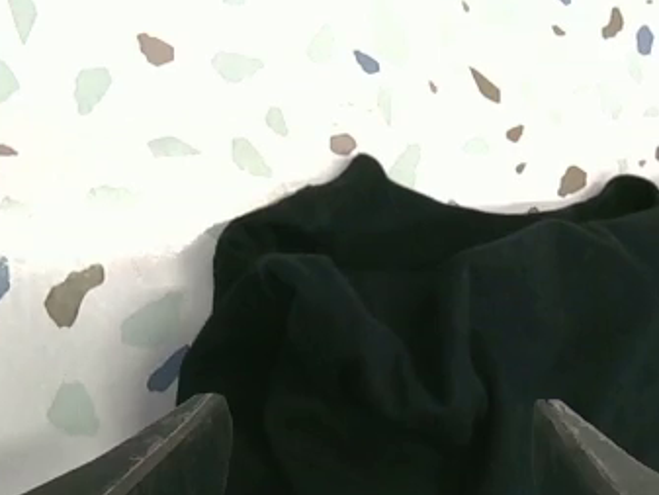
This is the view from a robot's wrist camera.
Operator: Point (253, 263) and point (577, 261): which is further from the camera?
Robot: point (577, 261)
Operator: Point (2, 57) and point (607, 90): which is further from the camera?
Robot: point (607, 90)
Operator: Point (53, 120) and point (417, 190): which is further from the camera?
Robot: point (417, 190)
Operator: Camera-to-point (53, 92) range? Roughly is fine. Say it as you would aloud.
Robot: twenty-two centimetres
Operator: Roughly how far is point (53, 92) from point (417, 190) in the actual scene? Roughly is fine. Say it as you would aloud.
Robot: twelve centimetres
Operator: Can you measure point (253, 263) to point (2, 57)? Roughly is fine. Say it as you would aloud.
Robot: eight centimetres
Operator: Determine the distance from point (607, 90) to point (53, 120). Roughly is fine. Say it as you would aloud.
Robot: twenty-three centimetres
